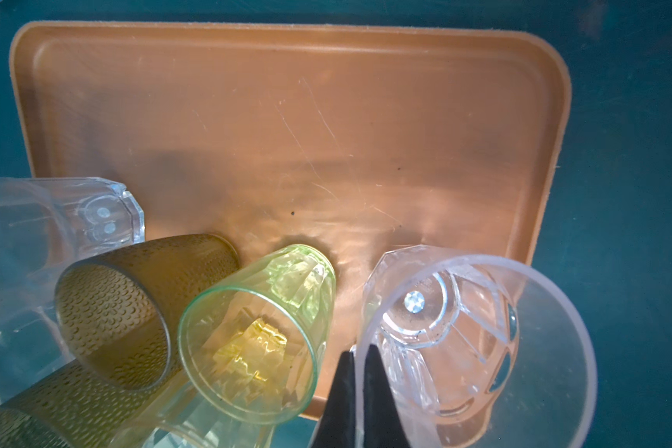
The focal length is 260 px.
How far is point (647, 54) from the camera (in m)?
0.138
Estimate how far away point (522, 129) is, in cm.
15.3
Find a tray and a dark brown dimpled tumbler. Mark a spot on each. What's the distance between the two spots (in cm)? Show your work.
Tray: pixel (352, 141), depth ≈ 17.2 cm
Dark brown dimpled tumbler: pixel (125, 293), depth ≈ 16.4 cm
Difference in the image plane ≈ 17.0 cm
Depth difference = 17.2 − 16.4 = 0.8 cm
Total distance = √(difference in the image plane² + depth difference²) = √(17.0² + 0.8²) = 17.0 cm
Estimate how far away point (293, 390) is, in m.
0.145
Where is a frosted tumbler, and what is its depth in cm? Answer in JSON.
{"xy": [256, 324], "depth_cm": 20.3}
